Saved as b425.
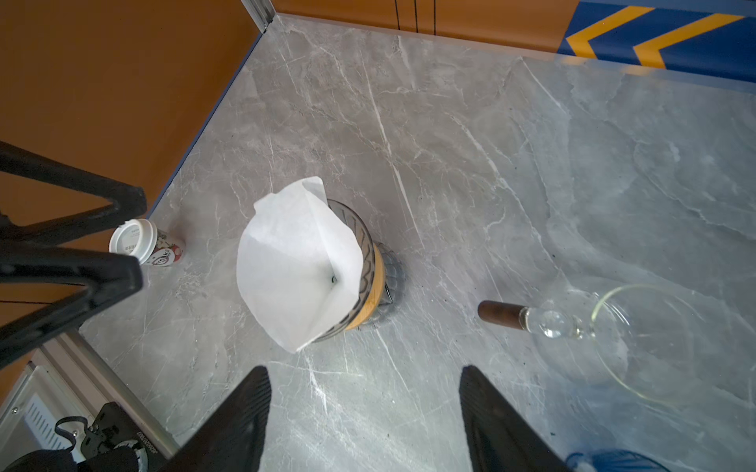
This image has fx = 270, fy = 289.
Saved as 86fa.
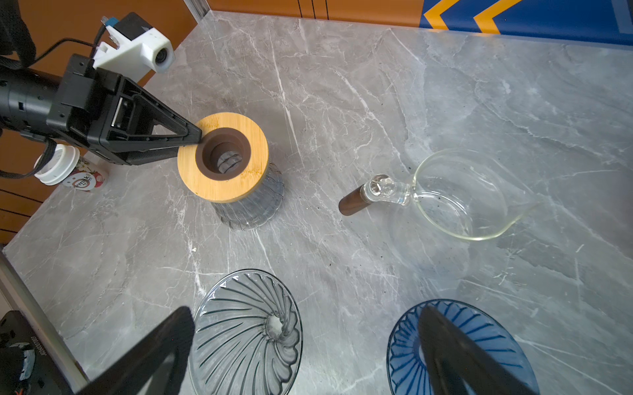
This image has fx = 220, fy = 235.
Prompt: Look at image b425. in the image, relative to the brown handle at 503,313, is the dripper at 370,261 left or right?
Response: left

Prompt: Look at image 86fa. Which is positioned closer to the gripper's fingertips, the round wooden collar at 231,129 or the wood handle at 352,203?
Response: wood handle

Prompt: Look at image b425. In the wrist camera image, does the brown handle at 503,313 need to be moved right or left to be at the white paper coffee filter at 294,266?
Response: left

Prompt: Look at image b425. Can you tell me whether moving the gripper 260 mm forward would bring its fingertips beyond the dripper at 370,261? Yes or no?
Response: Yes

